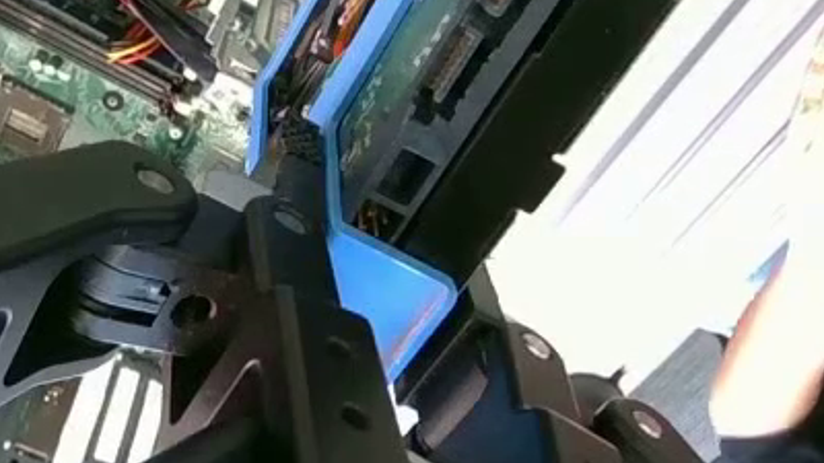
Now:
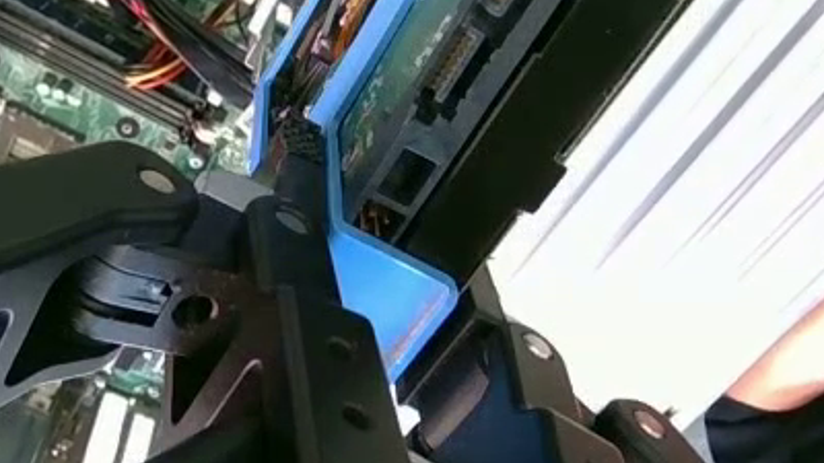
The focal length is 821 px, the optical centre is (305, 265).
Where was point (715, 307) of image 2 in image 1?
[660, 272]
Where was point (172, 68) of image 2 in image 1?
[149, 45]
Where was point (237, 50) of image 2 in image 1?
[207, 29]
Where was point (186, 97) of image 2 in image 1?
[164, 73]
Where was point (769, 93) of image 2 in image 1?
[703, 72]
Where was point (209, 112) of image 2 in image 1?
[185, 86]
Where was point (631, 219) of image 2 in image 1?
[578, 189]
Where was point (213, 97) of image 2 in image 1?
[188, 73]
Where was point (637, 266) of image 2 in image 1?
[585, 233]
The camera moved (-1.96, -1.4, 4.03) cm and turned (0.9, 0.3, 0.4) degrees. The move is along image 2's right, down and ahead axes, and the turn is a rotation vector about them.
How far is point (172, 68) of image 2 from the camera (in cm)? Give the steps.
Match in image 1: (149, 45)
Lens distortion: small
Without the rotation = (149, 45) rotated by (-0.9, -0.3, -0.4) degrees = (144, 60)
Parallax in x = 144 − 172 = -28 px
Pixels from centre = 144 − 305 = -161 px
Depth = (focal length × move right − pixels from centre × move ahead) / parallax = (821 × (-1.96) − (-161) × 4.03) / (-28) = (-1609.16 − (-648.83)) / (-28) = -960.33 / (-28) = 34.3 cm
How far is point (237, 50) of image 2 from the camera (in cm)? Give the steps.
Match in image 1: (207, 29)
Lens distortion: small
Without the rotation = (207, 29) rotated by (-0.9, -0.3, -0.4) degrees = (201, 43)
Parallax in x = 201 − 237 = -36 px
Pixels from centre = 201 − 305 = -104 px
Depth = (focal length × move right − pixels from centre × move ahead) / parallax = (821 × (-1.96) − (-104) × 4.03) / (-36) = (-1609.16 − (-419.12)) / (-36) = -1190.04 / (-36) = 33.1 cm
